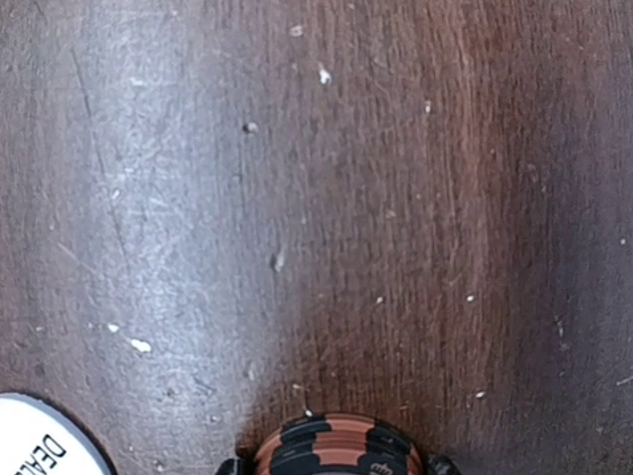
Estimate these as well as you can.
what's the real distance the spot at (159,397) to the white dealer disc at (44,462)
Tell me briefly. About 45 mm, straight-line.
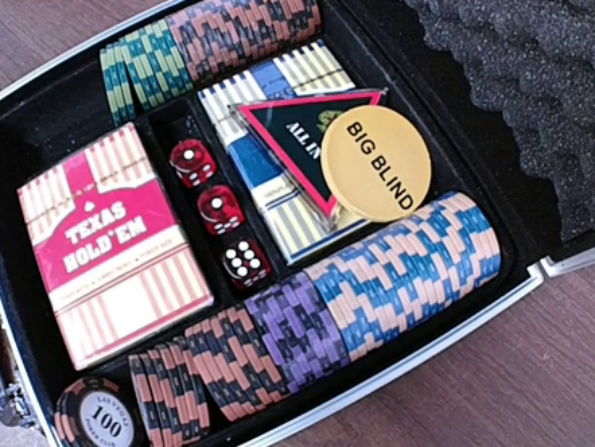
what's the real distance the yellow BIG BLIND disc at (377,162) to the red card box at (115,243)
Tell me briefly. About 110 mm, straight-line.
